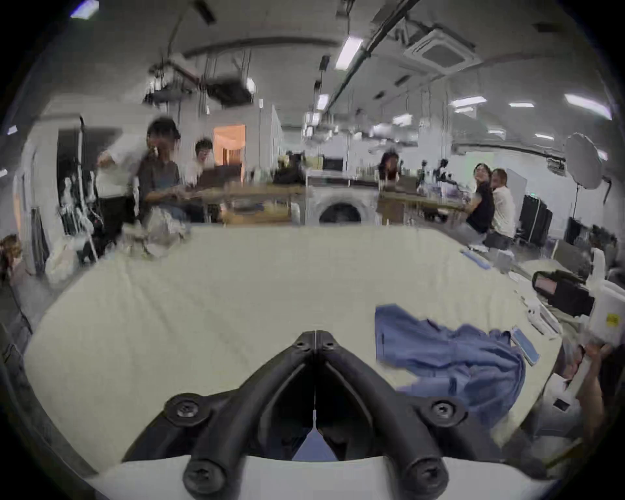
Comparing how far the spot at <239, 183> and the spot at <309, 314> are from the camera, the farther is the spot at <239, 183>.
Along the camera's viewing axis, the spot at <263, 285> is 49.0 centimeters out.
When the spot at <464, 233> and the spot at <423, 353> are compared by camera distance, the farther is the spot at <464, 233>.
The real-world distance between the spot at <423, 353> and the spot at <309, 314> is approximately 26.2 centimeters.
Of the spot at <198, 121> and the spot at <390, 267>, the one sitting further away is the spot at <198, 121>.
The estimated distance from the spot at <263, 285> to the spot at <198, 121> is 647.8 centimeters.
